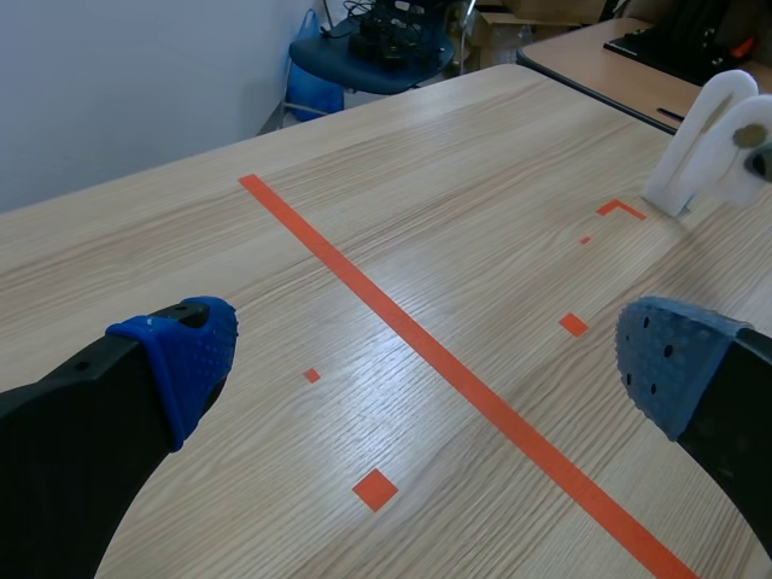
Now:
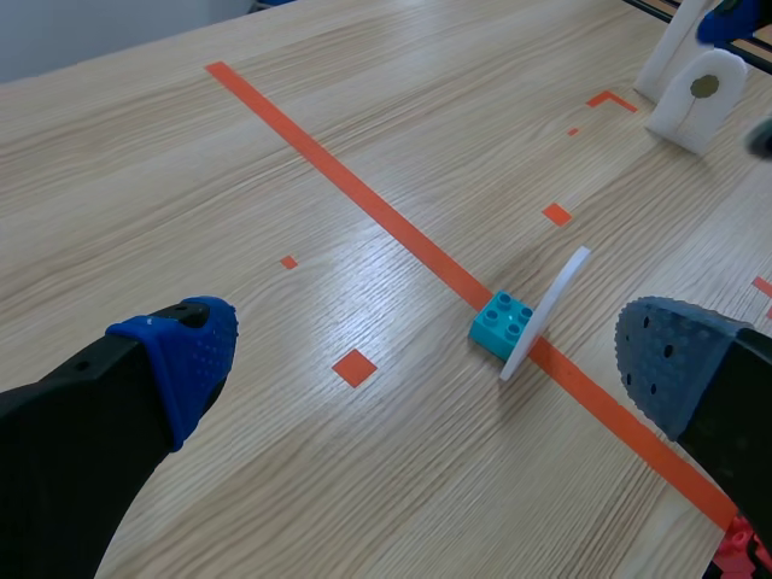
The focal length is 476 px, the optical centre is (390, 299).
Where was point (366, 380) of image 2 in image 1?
[386, 503]
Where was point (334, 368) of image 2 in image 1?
[355, 490]
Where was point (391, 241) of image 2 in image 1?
[411, 354]
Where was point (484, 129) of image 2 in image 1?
[499, 238]
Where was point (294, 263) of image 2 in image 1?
[317, 376]
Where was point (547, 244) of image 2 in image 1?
[565, 355]
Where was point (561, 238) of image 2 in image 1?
[579, 349]
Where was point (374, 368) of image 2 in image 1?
[395, 490]
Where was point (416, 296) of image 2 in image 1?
[437, 411]
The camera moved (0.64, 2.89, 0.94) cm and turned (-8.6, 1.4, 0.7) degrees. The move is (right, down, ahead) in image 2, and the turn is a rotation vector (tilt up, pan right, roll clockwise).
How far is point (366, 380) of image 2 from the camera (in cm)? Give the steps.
Match in image 1: (386, 503)
Lens distortion: small
Without the rotation = (386, 503) rotated by (8.6, -1.4, -0.7) degrees = (377, 423)
Disparity in y = 423 - 380 = 43 px
Pixels from centre = 423 - 299 = 124 px
Depth = (focal length * move down - pixels from centre * move ahead) / disparity = (476 * 2.89 - 124 * 0.94) / 43 = (1375.64 - 116.56) / 43 = 1259.08 / 43 = 29.3 cm
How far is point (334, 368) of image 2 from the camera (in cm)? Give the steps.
Match in image 1: (355, 490)
Lens distortion: small
Without the rotation = (355, 490) rotated by (8.6, -1.4, -0.7) degrees = (347, 412)
Disparity in y = 412 - 368 = 44 px
Pixels from centre = 412 - 299 = 113 px
Depth = (focal length * move down - pixels from centre * move ahead) / disparity = (476 * 2.89 - 113 * 0.94) / 44 = (1375.64 - 106.22) / 44 = 1269.42 / 44 = 28.9 cm
